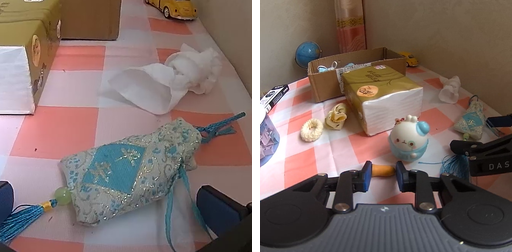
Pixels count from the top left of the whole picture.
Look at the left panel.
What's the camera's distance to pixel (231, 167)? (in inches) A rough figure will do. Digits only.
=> 7
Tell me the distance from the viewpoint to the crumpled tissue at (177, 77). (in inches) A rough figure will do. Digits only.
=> 8
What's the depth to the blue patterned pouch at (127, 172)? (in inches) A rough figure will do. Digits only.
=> 6
